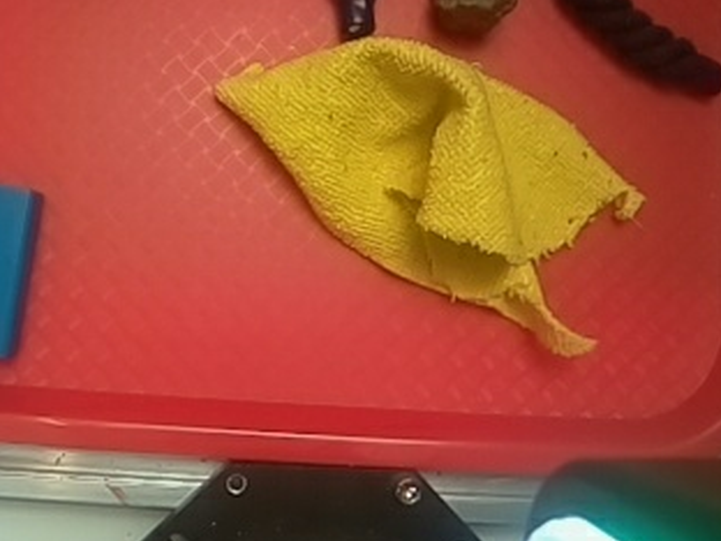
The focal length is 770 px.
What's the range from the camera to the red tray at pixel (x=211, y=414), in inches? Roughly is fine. ~11 in
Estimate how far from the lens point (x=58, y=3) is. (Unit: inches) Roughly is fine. ~11 in
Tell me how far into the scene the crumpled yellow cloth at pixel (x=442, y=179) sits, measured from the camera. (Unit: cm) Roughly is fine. ~26 cm
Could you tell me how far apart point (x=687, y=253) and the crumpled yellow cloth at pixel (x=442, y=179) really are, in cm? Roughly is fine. ~11 cm
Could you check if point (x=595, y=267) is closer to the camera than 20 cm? No
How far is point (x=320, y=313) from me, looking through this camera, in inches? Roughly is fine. ~11 in
